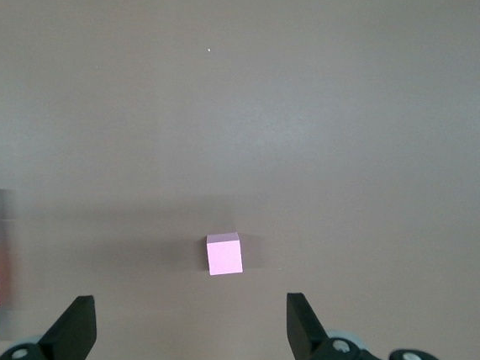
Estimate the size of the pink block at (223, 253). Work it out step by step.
True size ≈ 7.5 cm
Endpoints: (222, 233), (226, 274)
Size in the image = √((226 − 222)² + (274 − 233)²) = 41 px
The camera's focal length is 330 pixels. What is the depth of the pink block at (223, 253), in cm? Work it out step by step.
Distance = focal length × true size / size in the image = 330 × 7.5 / 41 = 60.4 cm
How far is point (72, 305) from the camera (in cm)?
15.2
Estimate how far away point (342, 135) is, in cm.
62.8
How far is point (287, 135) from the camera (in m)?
0.630
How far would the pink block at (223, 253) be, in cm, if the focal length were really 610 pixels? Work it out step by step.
Distance = focal length × true size / size in the image = 610 × 7.5 / 41 = 111.6 cm
